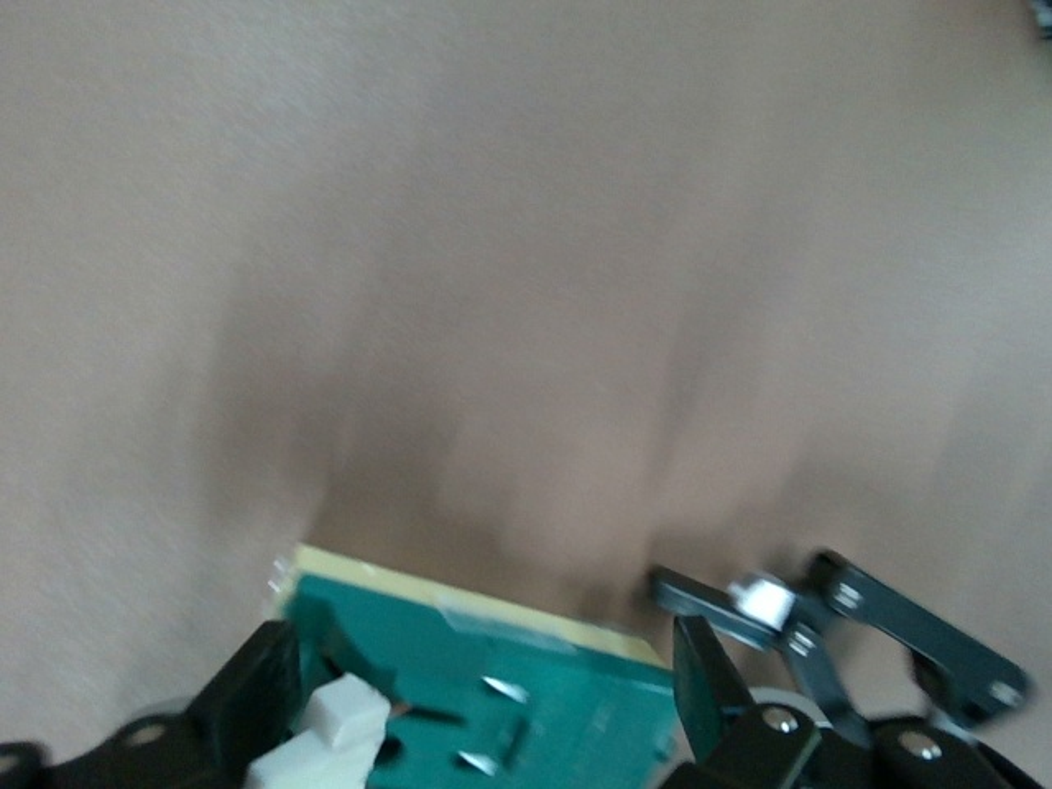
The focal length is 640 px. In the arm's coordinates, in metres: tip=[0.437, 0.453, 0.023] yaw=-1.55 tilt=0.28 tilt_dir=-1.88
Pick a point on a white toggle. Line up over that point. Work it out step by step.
White toggle: pixel (332, 727)
Spot straight below the gripper: (487, 626)
Error right in the image ≈ -0.037 m
Error up in the image ≈ 0.008 m (as if seen from straight overhead; perspective puts the point's pixel below the landing spot)
Image right, in the arm's axes = (cos(yaw), sin(yaw)) = (cos(-1.55), sin(-1.55)) = (0.021, -1.000)
Image up, in the arm's axes = (-sin(yaw), cos(yaw)) = (1.000, 0.021)
Move = error right × image right + error up × image up = -0.037 × (0.021, -1.000) + 0.008 × (1.000, 0.021) = (0.007, 0.037) m
New position = tip + move = (0.437, 0.453) + (0.007, 0.037) = (0.444, 0.490) m
Length of the move = √(0.007² + 0.037²) = 0.038 m
Already lined up (within 0.02 m)? 0.038 ≥ 0.02, so no
